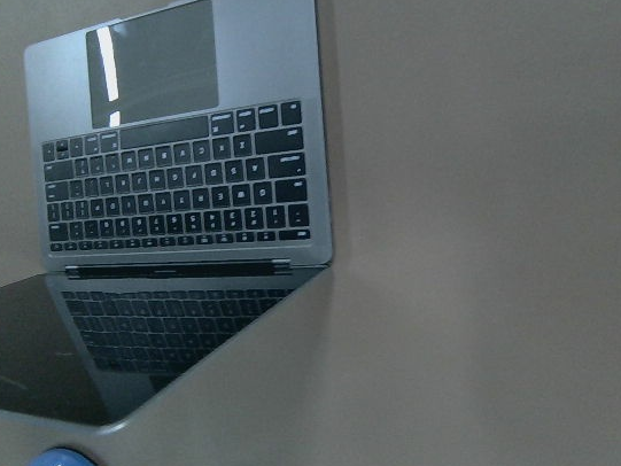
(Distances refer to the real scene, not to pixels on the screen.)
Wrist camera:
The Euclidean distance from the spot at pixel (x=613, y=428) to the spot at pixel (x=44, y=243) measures 48.9 cm.
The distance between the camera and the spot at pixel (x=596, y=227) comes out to 30.5 cm.
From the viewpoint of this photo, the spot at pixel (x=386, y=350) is 36.9 cm away.
